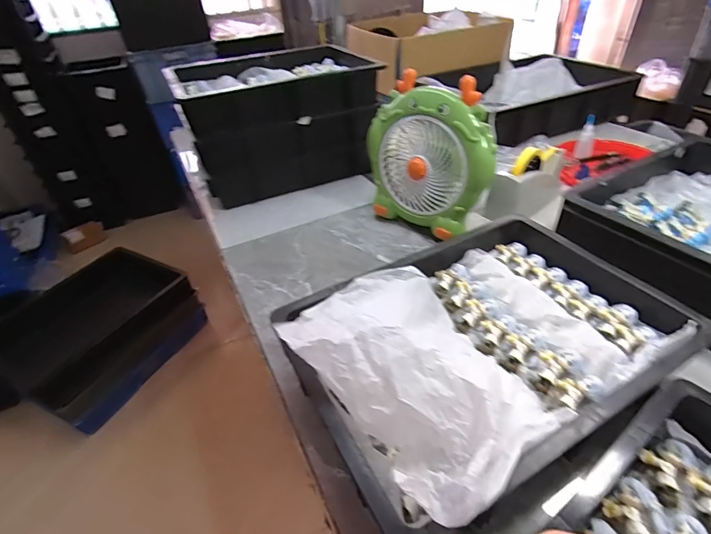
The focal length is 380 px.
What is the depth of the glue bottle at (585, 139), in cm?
100.3
